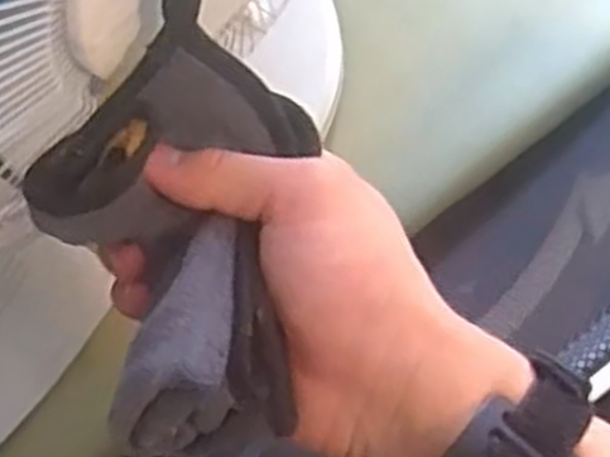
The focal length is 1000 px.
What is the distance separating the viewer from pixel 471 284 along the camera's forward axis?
0.679 metres

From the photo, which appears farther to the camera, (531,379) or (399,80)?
(399,80)

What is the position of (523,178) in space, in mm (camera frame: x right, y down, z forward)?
(146, -33, 663)

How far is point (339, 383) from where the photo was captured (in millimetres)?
313

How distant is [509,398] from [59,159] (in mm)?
162

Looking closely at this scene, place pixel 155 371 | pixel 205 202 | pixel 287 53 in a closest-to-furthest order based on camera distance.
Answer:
pixel 155 371 → pixel 205 202 → pixel 287 53

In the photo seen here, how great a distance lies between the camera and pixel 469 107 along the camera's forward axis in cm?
64.8

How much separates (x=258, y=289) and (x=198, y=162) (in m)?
0.046

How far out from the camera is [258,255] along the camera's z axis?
0.317 metres

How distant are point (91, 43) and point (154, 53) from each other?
0.022 m

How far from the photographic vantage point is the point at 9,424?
0.631 m

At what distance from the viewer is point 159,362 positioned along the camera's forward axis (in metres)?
0.288

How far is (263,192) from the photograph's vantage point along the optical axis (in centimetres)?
31.2

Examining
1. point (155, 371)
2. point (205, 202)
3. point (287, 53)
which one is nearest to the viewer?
point (155, 371)

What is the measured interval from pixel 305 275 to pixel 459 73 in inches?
15.16

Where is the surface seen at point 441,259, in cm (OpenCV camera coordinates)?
(9.1, 2.1, 66.7)

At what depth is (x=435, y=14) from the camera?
2.174ft

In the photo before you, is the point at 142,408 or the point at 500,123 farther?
the point at 500,123

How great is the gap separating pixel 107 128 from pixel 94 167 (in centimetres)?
1.4

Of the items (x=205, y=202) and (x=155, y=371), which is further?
(x=205, y=202)

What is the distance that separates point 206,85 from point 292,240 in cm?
6.7

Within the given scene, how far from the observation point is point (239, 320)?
11.94 inches

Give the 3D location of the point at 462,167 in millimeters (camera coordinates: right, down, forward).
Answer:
(103, -40, 648)
